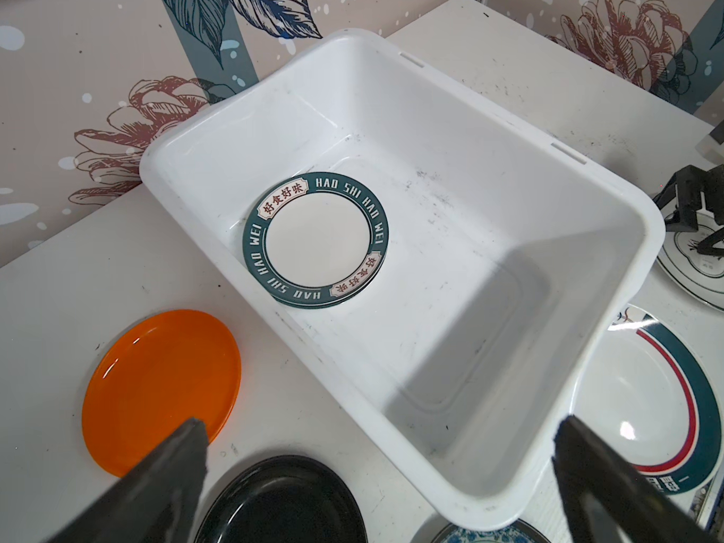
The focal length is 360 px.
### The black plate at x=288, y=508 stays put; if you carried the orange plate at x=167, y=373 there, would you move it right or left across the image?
Right.

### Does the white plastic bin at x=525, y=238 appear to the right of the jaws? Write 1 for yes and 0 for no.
1

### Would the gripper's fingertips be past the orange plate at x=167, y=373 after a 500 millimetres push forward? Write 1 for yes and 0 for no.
1

